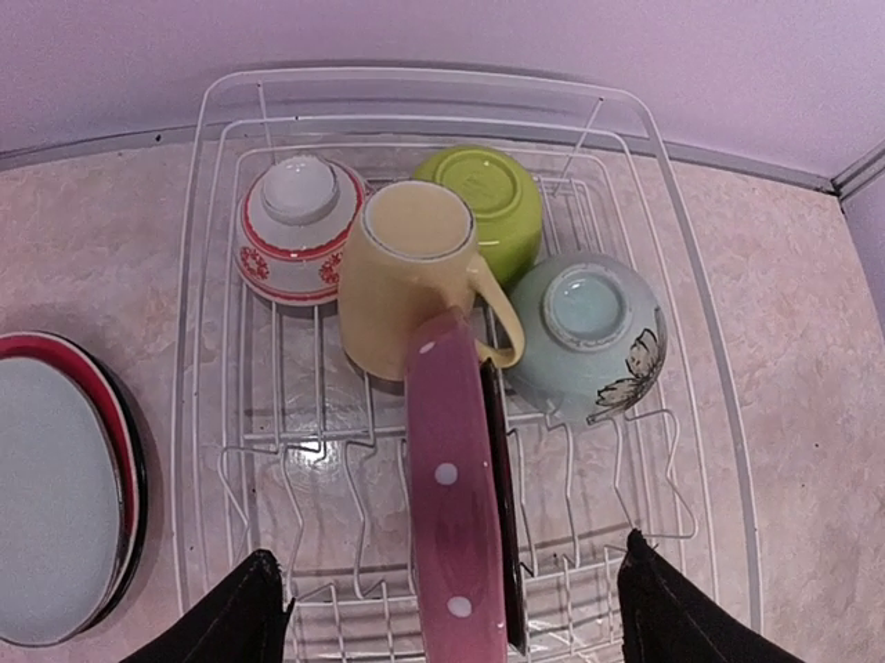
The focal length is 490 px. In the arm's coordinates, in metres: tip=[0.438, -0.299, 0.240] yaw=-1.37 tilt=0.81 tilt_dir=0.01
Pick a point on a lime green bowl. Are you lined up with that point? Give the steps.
Lime green bowl: pixel (490, 180)
Spot straight below the gripper: (422, 553)
Offset right in the picture ≈ 0.062 m
Offset up in the picture ≈ 0.218 m
Picture right, in the arm's axes = (cos(yaw), sin(yaw)) = (cos(-1.37), sin(-1.37)) = (0.199, -0.980)
Picture up, in the arm's axes = (-sin(yaw), cos(yaw)) = (0.980, 0.199)
Move = offset right × picture right + offset up × picture up = 0.062 × (0.199, -0.980) + 0.218 × (0.980, 0.199) = (0.226, -0.017) m
Target = tip + move = (0.438, -0.299) + (0.226, -0.017) = (0.664, -0.316) m
Distance to move = √(0.226² + (-0.017)²) = 0.227 m
Lined up (within 0.02 m)? 0.227 ≥ 0.02, so no
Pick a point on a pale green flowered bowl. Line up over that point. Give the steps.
Pale green flowered bowl: pixel (591, 316)
Spot straight below the gripper: (422, 553)
Offset right in the picture ≈ 0.110 m
Offset up in the picture ≈ 0.113 m
Picture right, in the arm's axes = (cos(yaw), sin(yaw)) = (cos(-1.37), sin(-1.37)) = (0.199, -0.980)
Picture up, in the arm's axes = (-sin(yaw), cos(yaw)) = (0.980, 0.199)
Move = offset right × picture right + offset up × picture up = 0.110 × (0.199, -0.980) + 0.113 × (0.980, 0.199) = (0.133, -0.085) m
Target = tip + move = (0.438, -0.299) + (0.133, -0.085) = (0.571, -0.384) m
Distance to move = √(0.133² + (-0.085)²) = 0.158 m
Lined up before the move (within 0.02 m)? 0.158 ≥ 0.02, so no
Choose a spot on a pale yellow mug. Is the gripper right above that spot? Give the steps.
Pale yellow mug: pixel (412, 263)
Spot straight below the gripper: (422, 553)
Offset right in the picture ≈ 0.004 m
Offset up in the picture ≈ 0.121 m
Picture right, in the arm's axes = (cos(yaw), sin(yaw)) = (cos(-1.37), sin(-1.37)) = (0.199, -0.980)
Picture up, in the arm's axes = (-sin(yaw), cos(yaw)) = (0.980, 0.199)
Move = offset right × picture right + offset up × picture up = 0.004 × (0.199, -0.980) + 0.121 × (0.980, 0.199) = (0.119, 0.020) m
Target = tip + move = (0.438, -0.299) + (0.119, 0.020) = (0.557, -0.279) m
Distance to move = √(0.119² + 0.020²) = 0.121 m
Lined up (within 0.02 m)? 0.121 ≥ 0.02, so no
